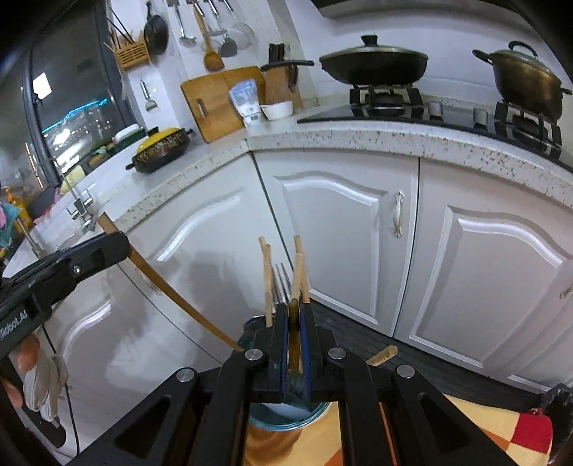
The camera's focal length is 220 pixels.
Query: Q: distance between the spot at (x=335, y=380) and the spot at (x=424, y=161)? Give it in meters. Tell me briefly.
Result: Somewhere around 0.375 m.
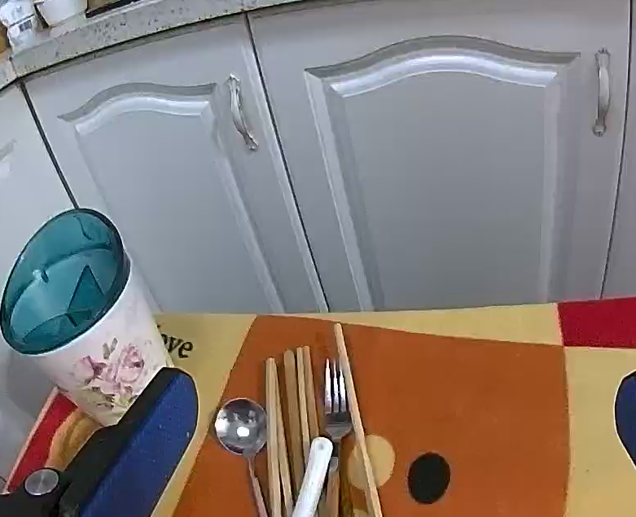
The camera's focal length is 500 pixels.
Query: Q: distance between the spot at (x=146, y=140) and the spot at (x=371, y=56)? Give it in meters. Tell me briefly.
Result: Somewhere around 0.370 m.
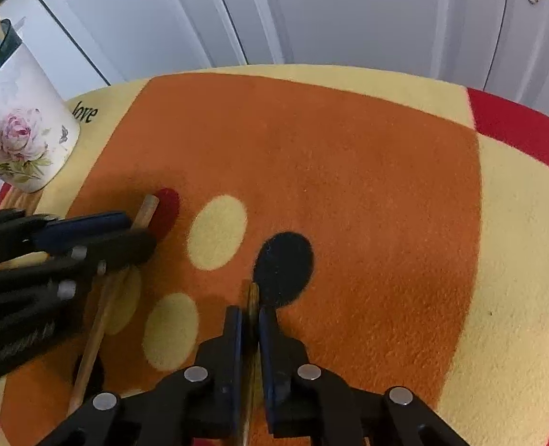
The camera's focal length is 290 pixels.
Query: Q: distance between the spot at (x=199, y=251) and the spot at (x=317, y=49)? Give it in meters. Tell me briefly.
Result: Somewhere around 0.453 m.
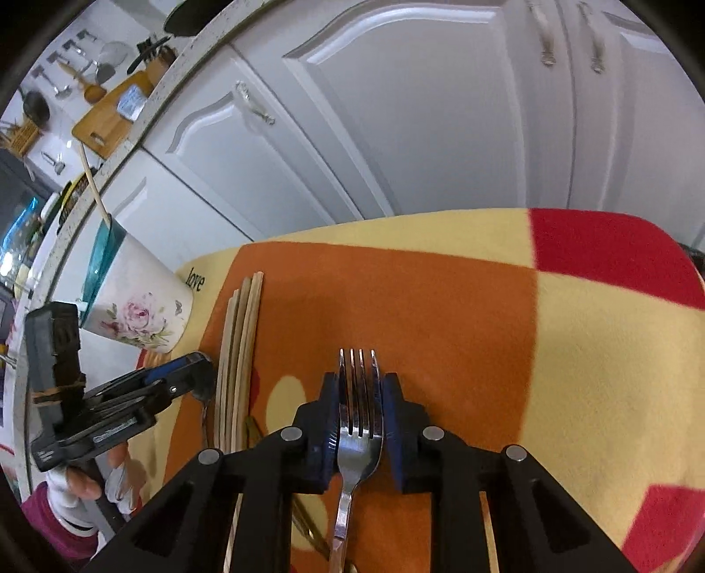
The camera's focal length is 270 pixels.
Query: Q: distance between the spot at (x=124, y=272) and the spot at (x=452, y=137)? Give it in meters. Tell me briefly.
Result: Somewhere around 0.461 m.
